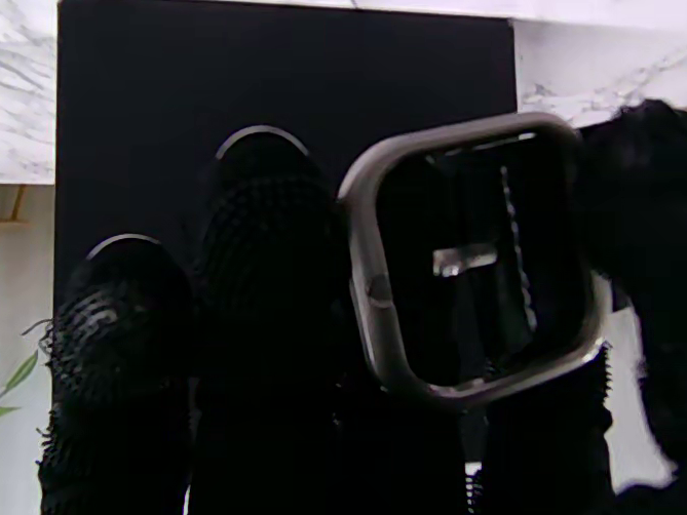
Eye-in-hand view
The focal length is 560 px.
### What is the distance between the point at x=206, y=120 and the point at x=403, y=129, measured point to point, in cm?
6.0

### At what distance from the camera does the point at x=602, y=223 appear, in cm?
7.9

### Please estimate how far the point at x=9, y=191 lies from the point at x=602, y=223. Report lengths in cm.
64.9

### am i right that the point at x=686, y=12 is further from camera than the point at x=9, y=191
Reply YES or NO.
NO

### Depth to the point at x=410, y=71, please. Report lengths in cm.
17.6

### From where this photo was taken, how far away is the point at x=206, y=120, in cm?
16.8

